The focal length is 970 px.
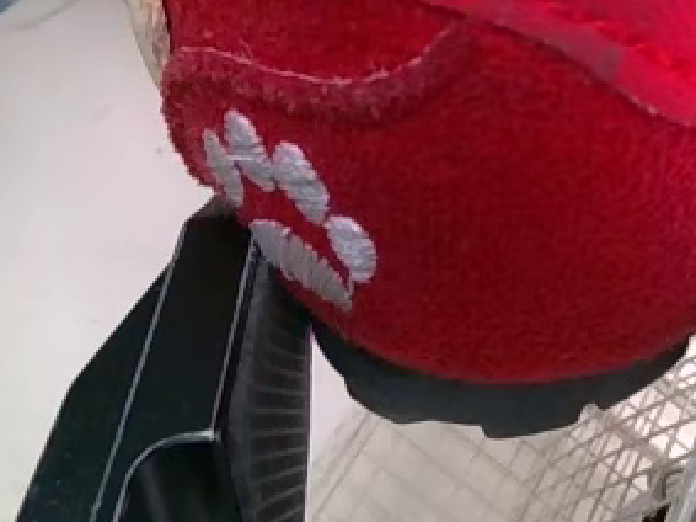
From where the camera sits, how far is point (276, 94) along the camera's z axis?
6.3 cm

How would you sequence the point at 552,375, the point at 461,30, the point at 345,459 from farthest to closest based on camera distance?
the point at 345,459, the point at 552,375, the point at 461,30

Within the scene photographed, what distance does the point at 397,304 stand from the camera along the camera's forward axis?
72 mm

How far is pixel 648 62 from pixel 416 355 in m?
0.031

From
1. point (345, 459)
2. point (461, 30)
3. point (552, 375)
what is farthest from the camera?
point (345, 459)

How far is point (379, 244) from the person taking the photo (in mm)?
68

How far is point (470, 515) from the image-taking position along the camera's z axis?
0.349 m

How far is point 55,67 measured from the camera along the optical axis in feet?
1.220

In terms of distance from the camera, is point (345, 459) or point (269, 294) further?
point (345, 459)

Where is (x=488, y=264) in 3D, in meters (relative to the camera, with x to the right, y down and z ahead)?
(0.010, 0.000, 0.066)

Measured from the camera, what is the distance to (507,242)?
0.064 meters

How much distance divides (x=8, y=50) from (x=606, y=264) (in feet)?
1.139

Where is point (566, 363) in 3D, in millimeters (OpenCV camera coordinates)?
(17, 8, 74)

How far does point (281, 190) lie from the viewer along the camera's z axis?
0.069 m

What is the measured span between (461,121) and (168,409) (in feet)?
0.092

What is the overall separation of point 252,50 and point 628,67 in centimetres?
2.5

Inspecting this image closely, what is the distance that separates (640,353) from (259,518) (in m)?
0.032

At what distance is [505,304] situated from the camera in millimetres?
69

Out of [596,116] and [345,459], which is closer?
[596,116]

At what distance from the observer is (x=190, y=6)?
6.7 cm

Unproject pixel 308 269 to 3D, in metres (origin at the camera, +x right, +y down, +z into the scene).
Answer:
(-0.003, 0.001, 0.075)
